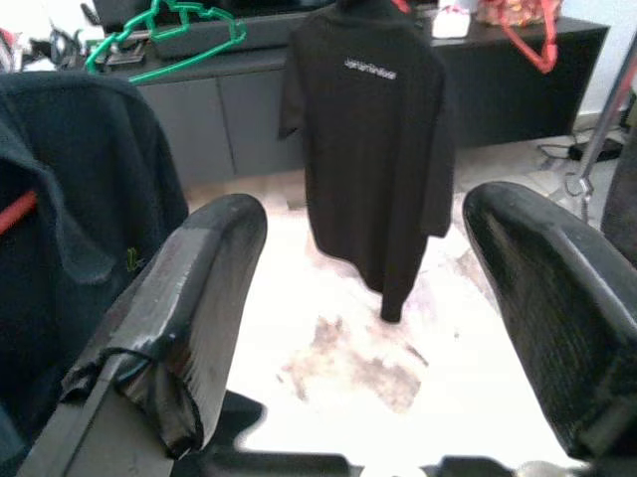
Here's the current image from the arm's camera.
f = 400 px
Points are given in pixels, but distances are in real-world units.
### So how far is point <429, 105> from point <150, 175>?
around 43.9 centimeters

### I want to know how far point <137, 135> is from the camera.
around 31.6 centimeters

### What depth would a depth sensor at the camera report for point <429, 105>?
around 61.1 centimeters

### farther from camera: point <150, 175> than point <328, 376>? Yes or no?
no

### Give me the depth of point <153, 166>.
around 34.0 centimeters

### At what distance from the camera does point <31, 63> appear?
around 108.5 centimeters

### Estimate the distance between the camera and point <161, 132>.
around 34.6 centimeters

### what is distance between point <161, 132> and point <328, 376>
around 72.0 centimeters

